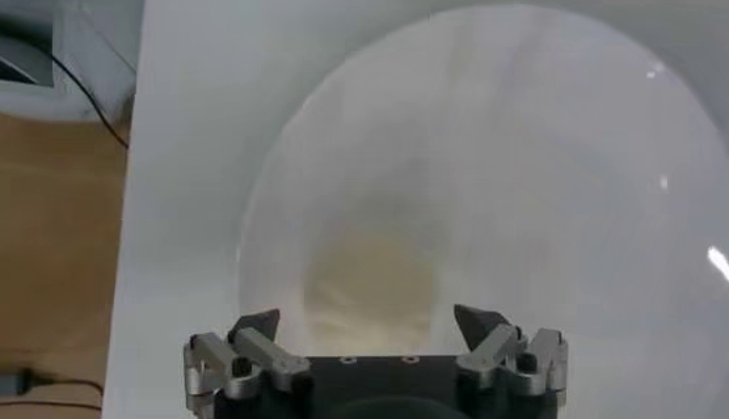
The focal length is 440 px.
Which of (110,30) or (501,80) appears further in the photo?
(110,30)

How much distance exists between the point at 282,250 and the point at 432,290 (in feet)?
0.303

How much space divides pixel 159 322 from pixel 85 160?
79.8 cm

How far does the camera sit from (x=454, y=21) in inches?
9.58

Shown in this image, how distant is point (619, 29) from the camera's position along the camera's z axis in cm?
26.1

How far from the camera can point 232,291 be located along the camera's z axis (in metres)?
0.251

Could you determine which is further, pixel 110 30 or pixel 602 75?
pixel 110 30

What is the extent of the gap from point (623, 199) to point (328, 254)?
0.184 meters

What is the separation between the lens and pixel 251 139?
9.68 inches

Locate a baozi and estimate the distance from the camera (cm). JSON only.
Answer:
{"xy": [366, 276], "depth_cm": 25.6}

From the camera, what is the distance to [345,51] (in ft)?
0.812

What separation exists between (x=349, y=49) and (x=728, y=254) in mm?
271

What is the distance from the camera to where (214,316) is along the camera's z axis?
0.828ft

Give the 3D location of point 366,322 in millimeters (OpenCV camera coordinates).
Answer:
(1, 68, 259)

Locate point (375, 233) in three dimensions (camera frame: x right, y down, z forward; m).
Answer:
(0.006, 0.014, 0.255)

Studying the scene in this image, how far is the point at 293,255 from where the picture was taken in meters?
0.247

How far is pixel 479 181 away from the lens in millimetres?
259
